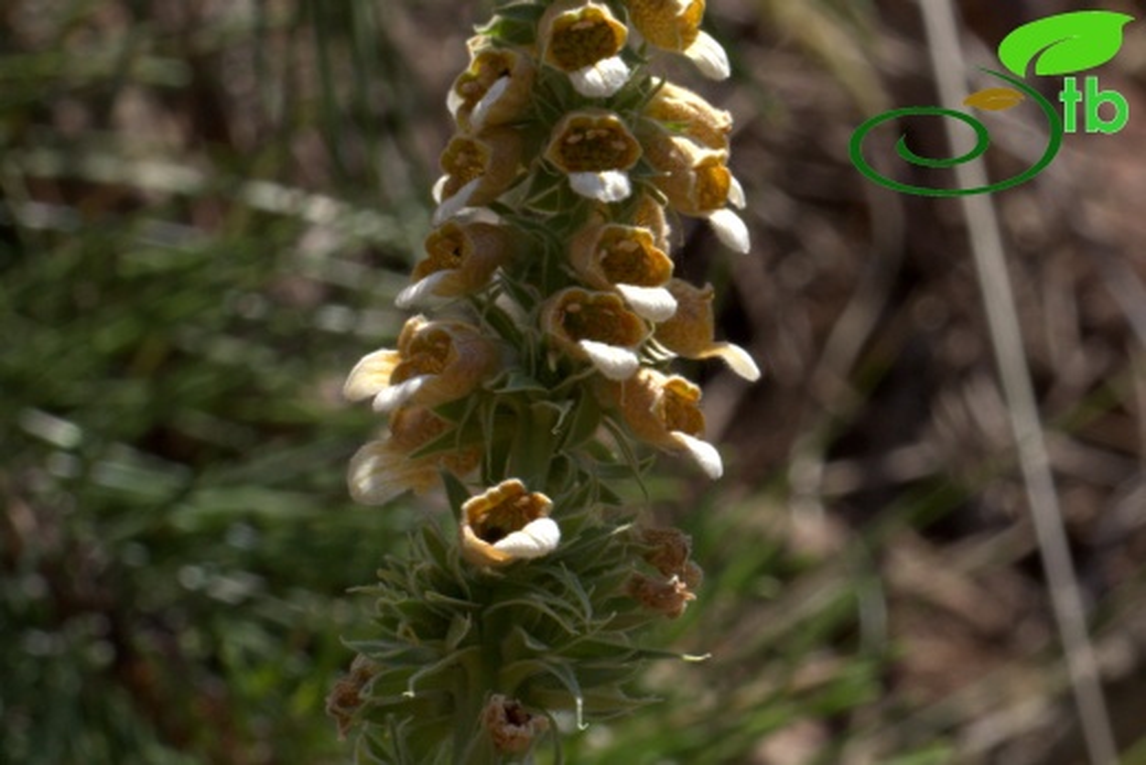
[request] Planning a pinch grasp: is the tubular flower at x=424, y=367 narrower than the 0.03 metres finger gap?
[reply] Yes.
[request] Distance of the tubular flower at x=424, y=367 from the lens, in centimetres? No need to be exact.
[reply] Around 55 centimetres.
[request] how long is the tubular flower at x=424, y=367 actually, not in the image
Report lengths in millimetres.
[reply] I make the tubular flower at x=424, y=367 about 29 millimetres.
